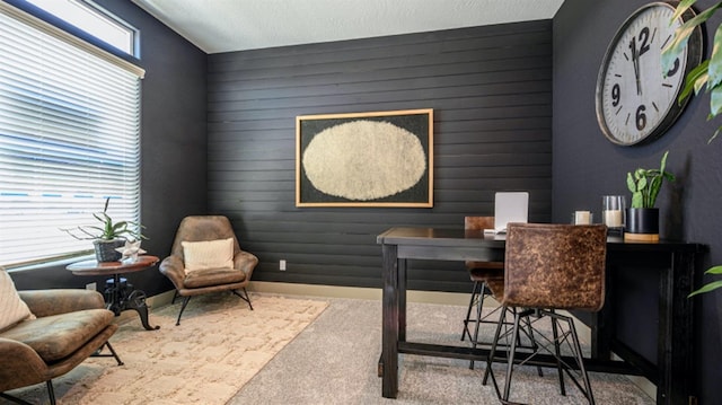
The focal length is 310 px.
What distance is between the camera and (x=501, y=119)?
3332mm

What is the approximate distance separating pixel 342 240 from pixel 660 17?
3.12 metres

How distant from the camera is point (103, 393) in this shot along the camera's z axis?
72.9 inches

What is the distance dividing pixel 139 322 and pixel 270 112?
2.64m

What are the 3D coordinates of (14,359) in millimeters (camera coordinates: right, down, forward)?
(-1600, 723, 1428)

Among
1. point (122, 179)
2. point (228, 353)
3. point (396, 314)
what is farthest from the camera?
point (122, 179)

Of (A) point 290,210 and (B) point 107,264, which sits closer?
(B) point 107,264

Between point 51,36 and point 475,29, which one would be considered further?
point 475,29

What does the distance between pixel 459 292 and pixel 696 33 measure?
8.85 feet

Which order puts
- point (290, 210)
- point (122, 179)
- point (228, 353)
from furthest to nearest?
point (290, 210) → point (122, 179) → point (228, 353)

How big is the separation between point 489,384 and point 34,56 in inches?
154

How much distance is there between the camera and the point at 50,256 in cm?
241

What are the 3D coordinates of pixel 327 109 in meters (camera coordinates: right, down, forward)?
(-0.40, -1.11, 3.73)

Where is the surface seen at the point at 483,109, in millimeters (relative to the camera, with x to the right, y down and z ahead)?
(1333, -1007, 3371)

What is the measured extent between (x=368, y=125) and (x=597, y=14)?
219cm

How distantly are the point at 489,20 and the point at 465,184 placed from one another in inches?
68.0

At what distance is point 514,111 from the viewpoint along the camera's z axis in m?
3.30

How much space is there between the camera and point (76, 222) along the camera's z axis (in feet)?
8.52

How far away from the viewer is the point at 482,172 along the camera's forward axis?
11.1 feet

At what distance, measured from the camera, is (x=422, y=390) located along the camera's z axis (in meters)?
1.90

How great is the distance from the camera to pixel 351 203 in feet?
12.0

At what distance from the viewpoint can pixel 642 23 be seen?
1.85m

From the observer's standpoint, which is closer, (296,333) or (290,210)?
(296,333)
